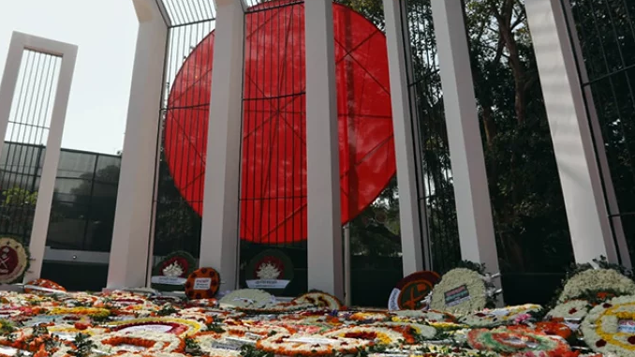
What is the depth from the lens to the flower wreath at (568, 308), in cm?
471.1
